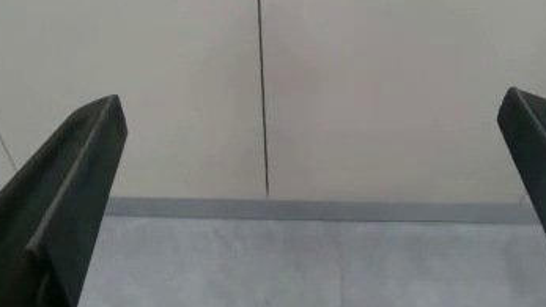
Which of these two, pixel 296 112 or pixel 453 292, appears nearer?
pixel 296 112

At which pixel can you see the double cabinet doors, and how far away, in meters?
(246,30), 0.602 meters

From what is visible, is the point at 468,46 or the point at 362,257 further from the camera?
the point at 362,257

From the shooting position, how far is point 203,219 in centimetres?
89.1

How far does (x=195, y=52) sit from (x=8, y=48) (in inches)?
8.80

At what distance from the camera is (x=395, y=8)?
1.913ft

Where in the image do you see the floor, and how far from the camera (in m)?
(310, 299), 0.787 m

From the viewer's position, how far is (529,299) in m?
0.78

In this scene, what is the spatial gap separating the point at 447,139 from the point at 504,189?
0.15 meters

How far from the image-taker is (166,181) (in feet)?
2.52

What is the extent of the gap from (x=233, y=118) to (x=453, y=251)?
1.424 ft

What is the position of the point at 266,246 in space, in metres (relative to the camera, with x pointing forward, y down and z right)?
(0.853, 0.151, -0.011)

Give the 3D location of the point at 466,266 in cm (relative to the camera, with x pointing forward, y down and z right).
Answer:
(82.6, 18.0, 30.8)

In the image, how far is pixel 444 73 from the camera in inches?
25.34

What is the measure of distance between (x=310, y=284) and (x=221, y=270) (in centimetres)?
14.2

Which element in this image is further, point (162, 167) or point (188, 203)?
point (188, 203)

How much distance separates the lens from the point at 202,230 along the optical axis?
87.5 cm

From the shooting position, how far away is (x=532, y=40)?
2.003 ft

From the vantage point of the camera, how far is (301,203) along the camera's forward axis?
86.5 centimetres
